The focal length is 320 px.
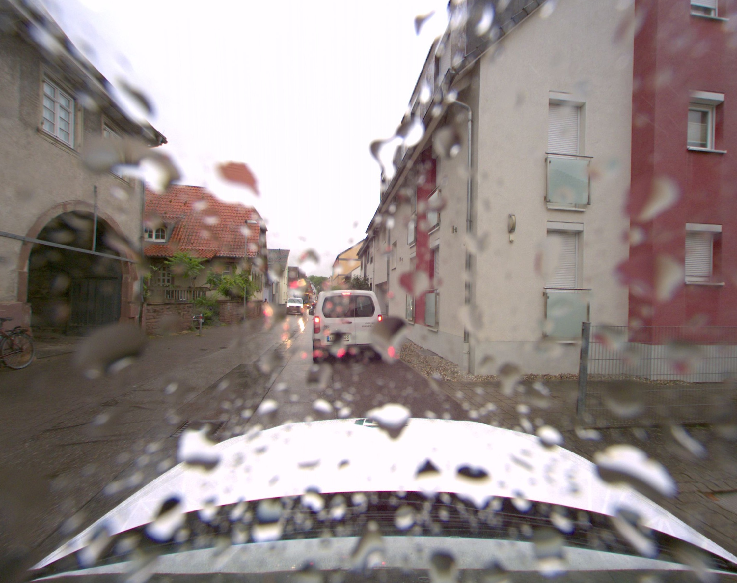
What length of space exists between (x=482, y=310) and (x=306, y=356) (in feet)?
13.8

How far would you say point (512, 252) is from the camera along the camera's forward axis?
673 centimetres

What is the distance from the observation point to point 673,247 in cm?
657

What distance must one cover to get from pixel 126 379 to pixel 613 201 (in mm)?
10433

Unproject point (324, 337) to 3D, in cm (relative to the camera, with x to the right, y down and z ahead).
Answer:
(-105, 110, 769)

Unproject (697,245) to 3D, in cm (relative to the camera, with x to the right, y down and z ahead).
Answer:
(721, -99, 682)

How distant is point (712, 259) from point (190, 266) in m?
17.5

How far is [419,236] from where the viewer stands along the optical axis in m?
11.1

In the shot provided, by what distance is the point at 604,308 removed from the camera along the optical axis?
273 inches

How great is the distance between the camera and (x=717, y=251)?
6725 millimetres

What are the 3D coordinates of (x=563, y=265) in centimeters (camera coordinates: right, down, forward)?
(434, -58, 698)

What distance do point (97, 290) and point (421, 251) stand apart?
1064 cm

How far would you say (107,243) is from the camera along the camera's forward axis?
10855 mm

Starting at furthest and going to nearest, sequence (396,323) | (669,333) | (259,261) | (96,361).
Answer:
(259,261), (396,323), (96,361), (669,333)

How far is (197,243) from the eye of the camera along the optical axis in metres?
21.5

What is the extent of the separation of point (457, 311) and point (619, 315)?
3.53 meters

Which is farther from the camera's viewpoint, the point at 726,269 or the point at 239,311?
the point at 239,311

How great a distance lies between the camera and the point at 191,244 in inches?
845

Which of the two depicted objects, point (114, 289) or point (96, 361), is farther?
point (114, 289)

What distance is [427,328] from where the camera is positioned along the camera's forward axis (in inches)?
388

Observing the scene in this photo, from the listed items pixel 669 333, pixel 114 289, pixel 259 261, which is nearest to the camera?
pixel 669 333

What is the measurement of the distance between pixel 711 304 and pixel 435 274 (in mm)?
6165
